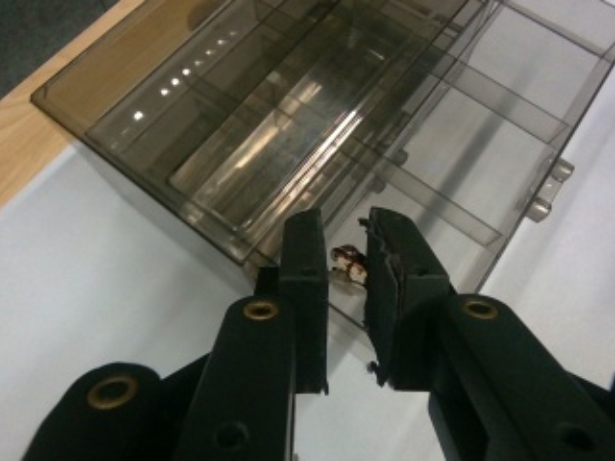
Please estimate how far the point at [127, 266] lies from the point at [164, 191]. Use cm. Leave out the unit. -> 12.0
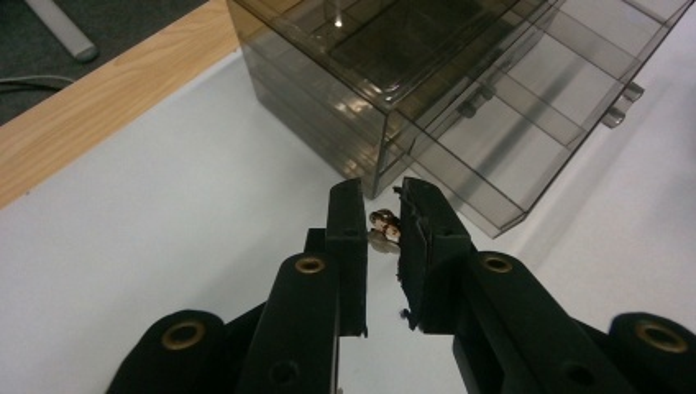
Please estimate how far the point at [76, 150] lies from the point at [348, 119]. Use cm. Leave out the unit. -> 25.6
